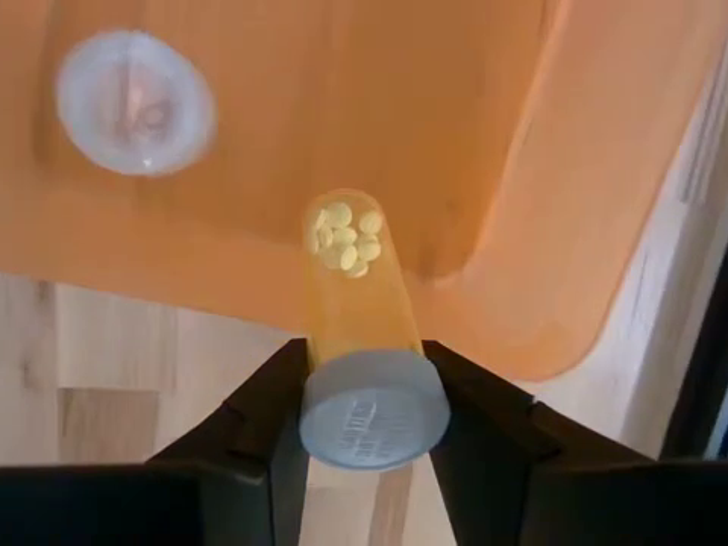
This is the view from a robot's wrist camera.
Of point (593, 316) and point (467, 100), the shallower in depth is point (593, 316).
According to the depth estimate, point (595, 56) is 7.6 inches from the camera.
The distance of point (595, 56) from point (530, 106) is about 1.2 inches.
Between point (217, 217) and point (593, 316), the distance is 5.0 inches.
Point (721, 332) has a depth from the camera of 9.2 inches.
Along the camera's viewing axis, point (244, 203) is 6.9 inches out.
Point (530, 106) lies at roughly 7.5 inches from the camera.
